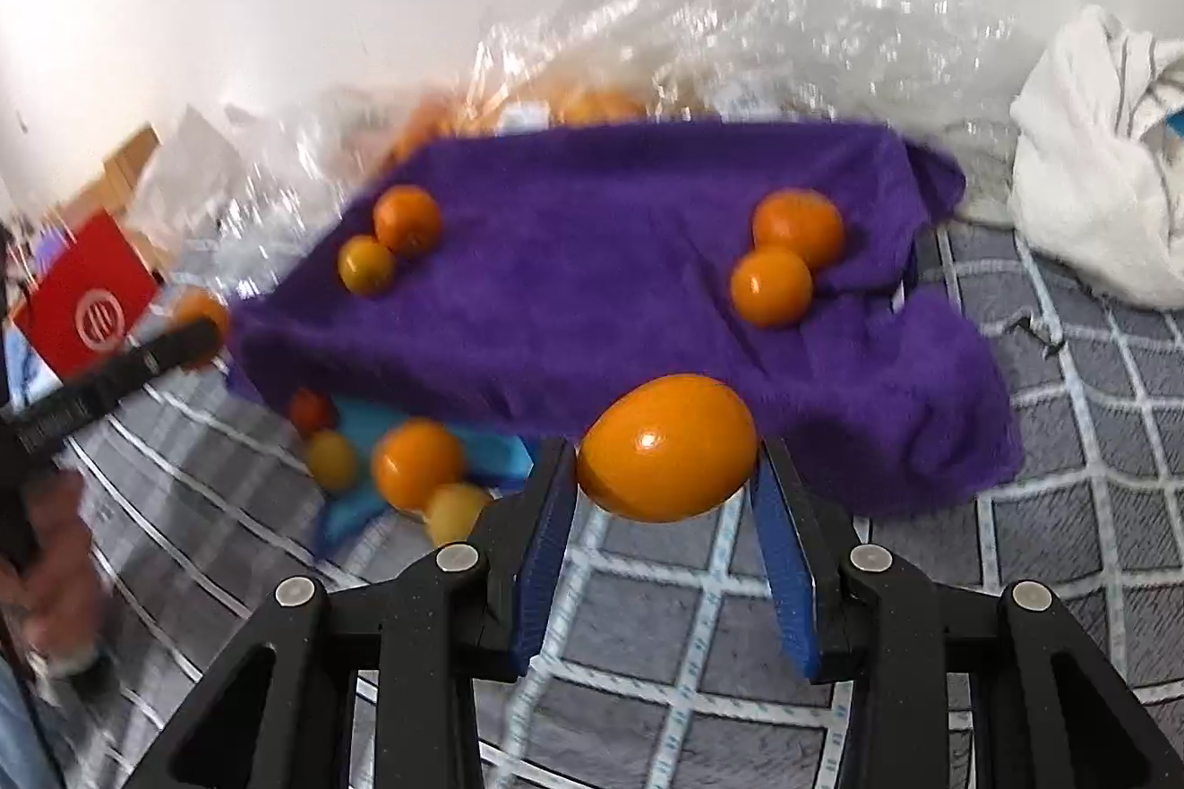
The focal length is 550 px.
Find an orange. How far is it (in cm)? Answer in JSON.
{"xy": [675, 445], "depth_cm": 10.5}
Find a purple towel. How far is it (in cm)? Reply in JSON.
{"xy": [575, 279], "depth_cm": 27.6}
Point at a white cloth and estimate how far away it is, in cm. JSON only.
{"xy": [1112, 194], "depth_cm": 18.1}
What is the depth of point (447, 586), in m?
0.070
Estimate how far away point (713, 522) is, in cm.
17.1
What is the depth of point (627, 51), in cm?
40.6
